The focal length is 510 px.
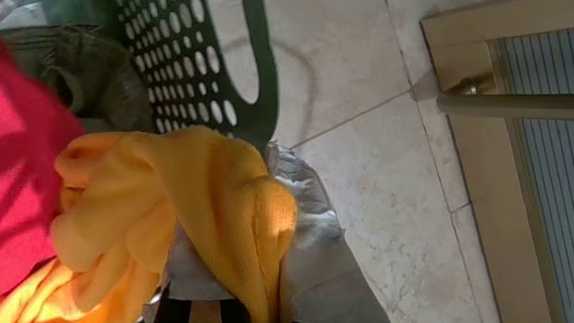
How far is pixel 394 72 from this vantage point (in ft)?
2.499

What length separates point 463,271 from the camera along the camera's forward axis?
2.785 feet

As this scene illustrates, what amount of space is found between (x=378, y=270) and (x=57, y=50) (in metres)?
0.544

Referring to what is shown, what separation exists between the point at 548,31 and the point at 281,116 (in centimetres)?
31.0

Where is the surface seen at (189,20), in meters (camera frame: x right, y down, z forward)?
(-0.071, -0.103, 0.369)

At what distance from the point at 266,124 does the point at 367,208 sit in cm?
47.9

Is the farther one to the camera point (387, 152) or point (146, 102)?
point (387, 152)

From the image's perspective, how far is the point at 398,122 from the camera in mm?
774

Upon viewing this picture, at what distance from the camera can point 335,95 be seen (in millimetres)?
725

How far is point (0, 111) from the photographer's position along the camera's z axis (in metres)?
0.239

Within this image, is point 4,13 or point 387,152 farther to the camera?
point 387,152

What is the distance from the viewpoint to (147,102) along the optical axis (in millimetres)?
552

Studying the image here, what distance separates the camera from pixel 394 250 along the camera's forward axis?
0.796m

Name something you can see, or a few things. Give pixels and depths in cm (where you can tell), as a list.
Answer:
- dark olive garment [94,73]: 53.7 cm
- basket [172,1]: 38.7 cm
- yellow garment [205,191]

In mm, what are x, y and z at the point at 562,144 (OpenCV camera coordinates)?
(316, -18, 647)

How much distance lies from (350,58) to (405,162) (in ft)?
0.585

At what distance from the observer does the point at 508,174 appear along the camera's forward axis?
74.5cm
